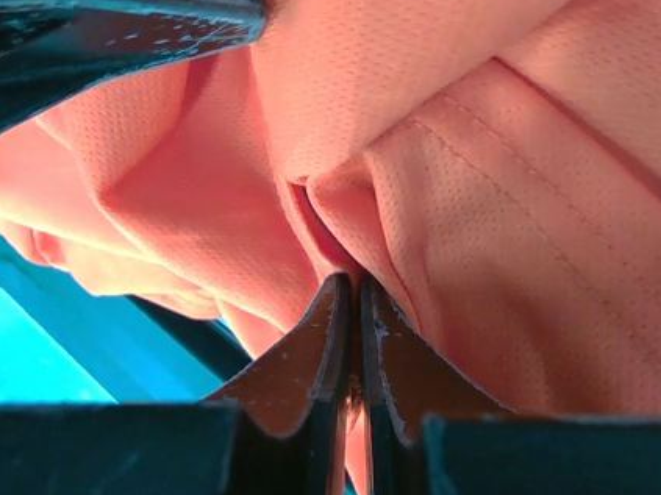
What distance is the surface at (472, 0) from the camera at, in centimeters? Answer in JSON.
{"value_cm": 8.7}
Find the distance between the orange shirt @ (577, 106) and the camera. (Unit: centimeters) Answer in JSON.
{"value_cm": 9.5}
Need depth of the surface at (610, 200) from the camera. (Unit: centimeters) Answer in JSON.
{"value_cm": 9.9}
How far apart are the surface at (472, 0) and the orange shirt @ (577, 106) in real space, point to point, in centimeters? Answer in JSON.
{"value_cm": 2.5}
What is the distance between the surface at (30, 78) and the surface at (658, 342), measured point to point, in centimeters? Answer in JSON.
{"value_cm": 11.3}
